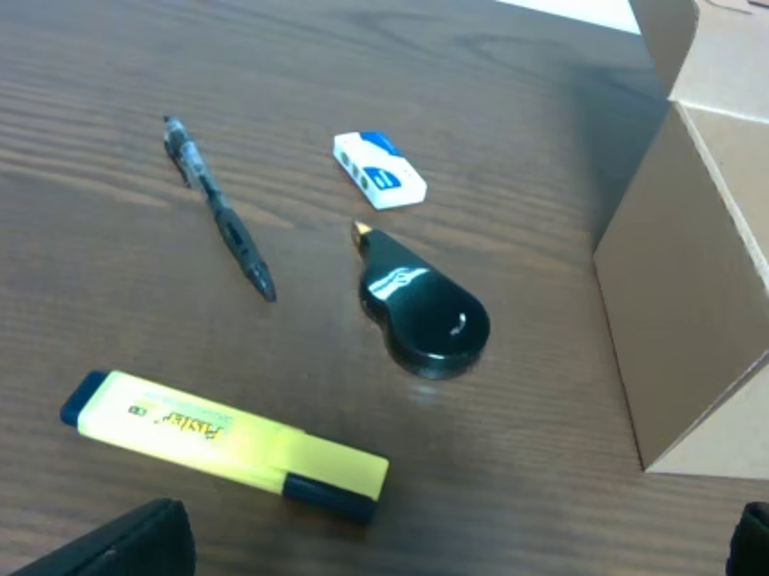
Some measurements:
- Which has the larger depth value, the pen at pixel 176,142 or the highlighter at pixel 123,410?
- Of the pen at pixel 176,142 and the highlighter at pixel 123,410, the one with the larger depth is the pen.
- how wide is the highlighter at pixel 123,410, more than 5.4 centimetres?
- no
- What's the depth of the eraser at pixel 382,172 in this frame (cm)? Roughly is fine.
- The range from the camera to the eraser at pixel 382,172 is 32 centimetres.
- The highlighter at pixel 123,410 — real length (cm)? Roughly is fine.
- In real life, the highlighter at pixel 123,410 is about 11 centimetres long.
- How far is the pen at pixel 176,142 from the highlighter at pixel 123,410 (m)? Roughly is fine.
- Measured point to point, the pen at pixel 176,142 and the highlighter at pixel 123,410 are 0.17 metres apart.
